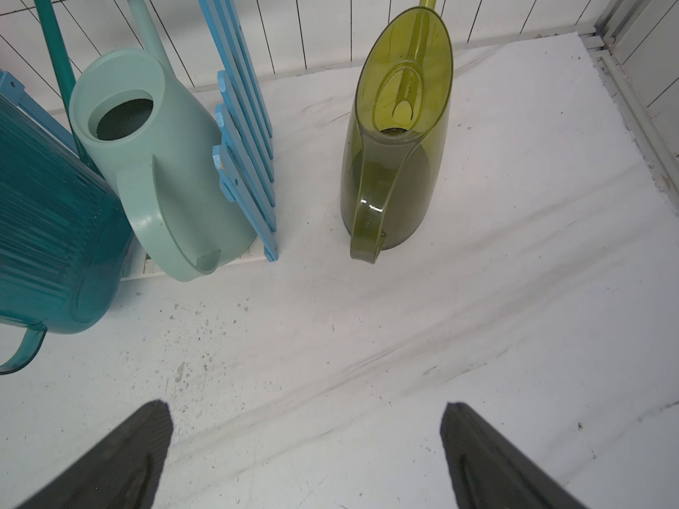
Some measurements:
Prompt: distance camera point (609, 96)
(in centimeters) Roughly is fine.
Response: Estimated at 41 cm.

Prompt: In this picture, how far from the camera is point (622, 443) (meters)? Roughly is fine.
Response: Roughly 0.27 m from the viewpoint.

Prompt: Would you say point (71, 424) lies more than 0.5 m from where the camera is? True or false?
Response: false

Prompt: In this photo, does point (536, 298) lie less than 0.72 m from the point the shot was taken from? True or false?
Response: true

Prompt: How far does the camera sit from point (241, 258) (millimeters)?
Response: Close to 345 mm.

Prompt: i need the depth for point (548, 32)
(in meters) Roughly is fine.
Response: Roughly 0.48 m.

